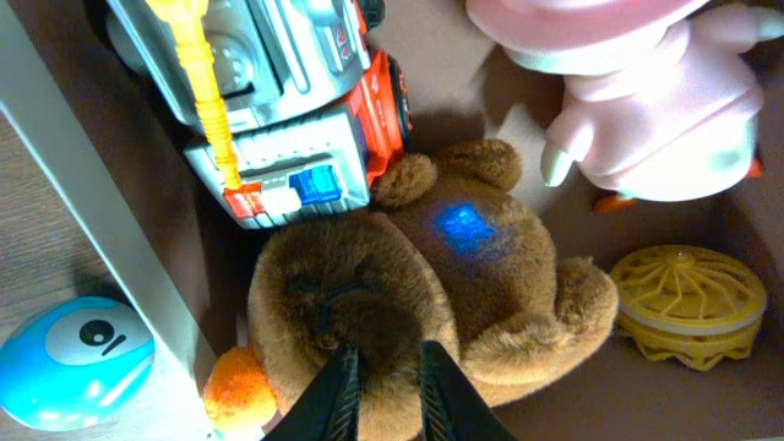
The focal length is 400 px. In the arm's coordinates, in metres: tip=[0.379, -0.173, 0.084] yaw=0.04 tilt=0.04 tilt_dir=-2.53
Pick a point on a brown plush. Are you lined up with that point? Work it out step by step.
Brown plush: at (434, 268)
Spot straight below the gripper: (389, 361)
Gap right in the picture ≈ 0.010 m
Gap up in the picture ≈ 0.011 m
Picture right, in the arm's axes = (cos(yaw), sin(yaw)) = (cos(0.04), sin(0.04)) = (0.999, 0.040)
Picture up, in the arm's axes = (-sin(yaw), cos(yaw)) = (-0.040, 0.999)
Move = gap right × picture right + gap up × picture up = 0.010 × (0.999, 0.040) + 0.011 × (-0.040, 0.999) = (0.010, 0.011) m
New position = tip + move = (0.379, -0.173) + (0.010, 0.011) = (0.389, -0.162) m
Length of the move = √(0.010² + 0.011²) = 0.015 m
Lined up (within 0.02 m)? 0.015 < 0.02, so yes
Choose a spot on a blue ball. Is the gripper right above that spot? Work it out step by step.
Blue ball: at (77, 354)
Spot straight below the gripper: (389, 361)
Gap right in the picture ≈ -0.135 m
Gap up in the picture ≈ -0.056 m
Picture right, in the arm's axes = (cos(yaw), sin(yaw)) = (cos(0.04), sin(0.04)) = (0.999, 0.040)
Picture up, in the arm's axes = (-sin(yaw), cos(yaw)) = (-0.040, 0.999)
Move = gap right × picture right + gap up × picture up = -0.135 × (0.999, 0.040) + (-0.056) × (-0.040, 0.999) = (-0.133, -0.061) m
New position = tip + move = (0.379, -0.173) + (-0.133, -0.061) = (0.246, -0.234) m
Length of the move = √((-0.133)² + (-0.061)²) = 0.146 m
Lined up (within 0.02 m)? 0.146 ≥ 0.02, so no
